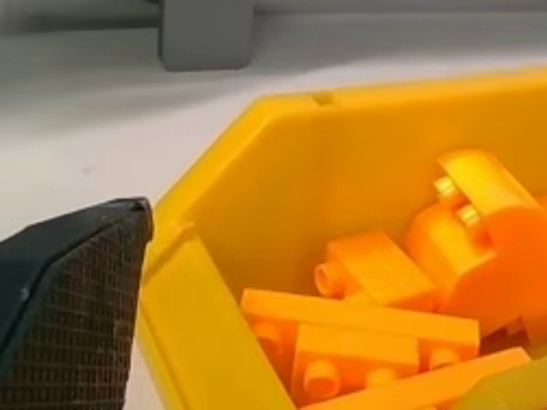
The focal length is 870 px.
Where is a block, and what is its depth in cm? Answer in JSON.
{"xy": [367, 267], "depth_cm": 24.8}
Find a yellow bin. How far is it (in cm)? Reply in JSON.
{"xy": [310, 169], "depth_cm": 24.0}
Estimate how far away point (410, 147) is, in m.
0.25
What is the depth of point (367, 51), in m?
0.47
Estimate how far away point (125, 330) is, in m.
0.09
